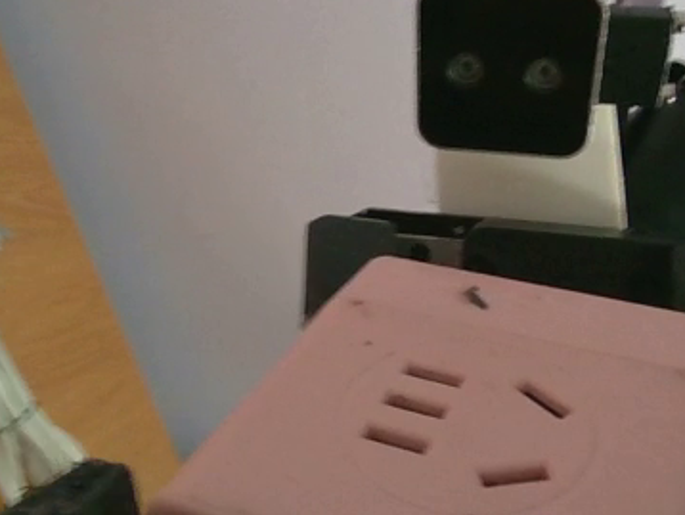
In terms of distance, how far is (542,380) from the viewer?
9.4 centimetres

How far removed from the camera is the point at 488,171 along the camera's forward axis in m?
0.194

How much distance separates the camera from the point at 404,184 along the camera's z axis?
73.9 centimetres

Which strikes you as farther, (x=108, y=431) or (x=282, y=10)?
(x=282, y=10)

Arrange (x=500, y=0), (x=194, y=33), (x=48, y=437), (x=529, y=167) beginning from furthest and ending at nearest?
(x=194, y=33) > (x=48, y=437) > (x=529, y=167) > (x=500, y=0)

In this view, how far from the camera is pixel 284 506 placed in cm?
7.9

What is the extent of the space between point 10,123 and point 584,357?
0.690 meters

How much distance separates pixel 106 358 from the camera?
0.689 m

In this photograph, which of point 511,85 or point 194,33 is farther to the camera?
point 194,33

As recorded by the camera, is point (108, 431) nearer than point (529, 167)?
No

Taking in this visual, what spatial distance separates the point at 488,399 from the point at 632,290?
0.094 meters

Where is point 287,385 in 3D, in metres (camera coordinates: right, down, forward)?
(-0.007, 0.016, 0.096)

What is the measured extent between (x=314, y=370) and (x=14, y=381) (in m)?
0.463

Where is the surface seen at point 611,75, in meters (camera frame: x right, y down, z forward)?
(0.063, -0.043, 0.170)

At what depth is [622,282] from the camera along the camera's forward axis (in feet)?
0.559

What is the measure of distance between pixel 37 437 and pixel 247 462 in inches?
18.69

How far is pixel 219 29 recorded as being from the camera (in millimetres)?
748

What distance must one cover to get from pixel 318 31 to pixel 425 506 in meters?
0.702

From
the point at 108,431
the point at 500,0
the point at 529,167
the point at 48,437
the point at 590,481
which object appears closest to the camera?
the point at 590,481

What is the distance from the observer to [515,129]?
0.175 metres

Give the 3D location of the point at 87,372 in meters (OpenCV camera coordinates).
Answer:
(-0.214, 0.096, 0.655)

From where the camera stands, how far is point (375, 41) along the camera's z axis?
0.727 meters

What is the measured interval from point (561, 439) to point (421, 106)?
11.0 cm
